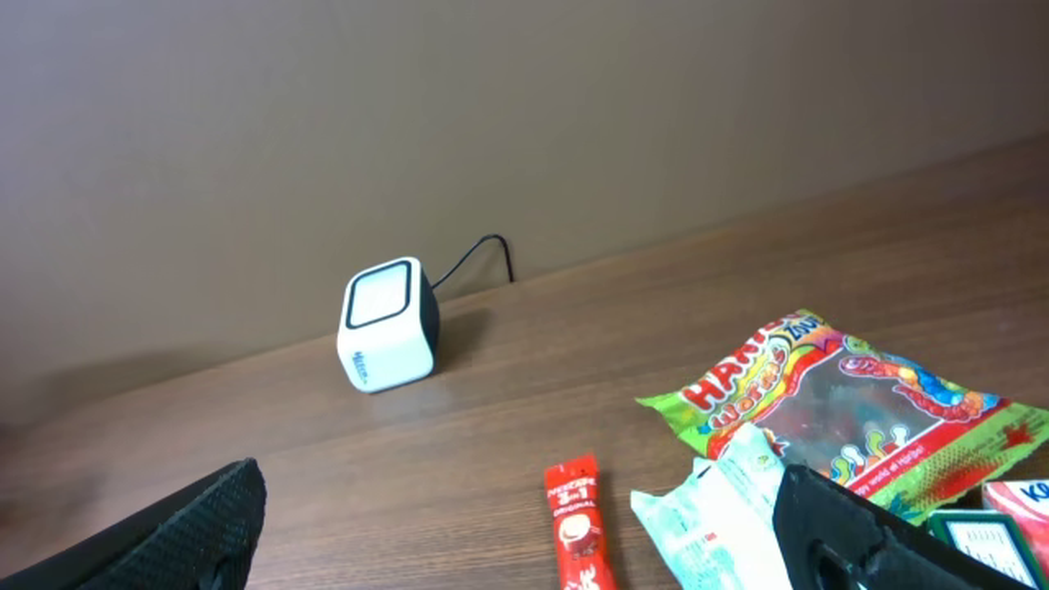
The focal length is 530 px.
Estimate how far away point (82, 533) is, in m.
0.491
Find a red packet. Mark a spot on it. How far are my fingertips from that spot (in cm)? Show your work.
Where the fingertips would meet: pixel (518, 489), depth ≈ 9.5 cm
Red packet: pixel (581, 538), depth ≈ 27.9 cm
Ahead = object depth - fingertip depth = 27.9 - 9.5 = 18.4 cm
Right of the fingertips ≈ 3.3 cm
Down from the fingertips ≈ 9.4 cm
Straight-line distance = √(ahead² + right² + down²) = √(18.4² + 3.3² + 9.4²) = 20.9 cm
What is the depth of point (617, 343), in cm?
46.3
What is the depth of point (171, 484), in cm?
51.3
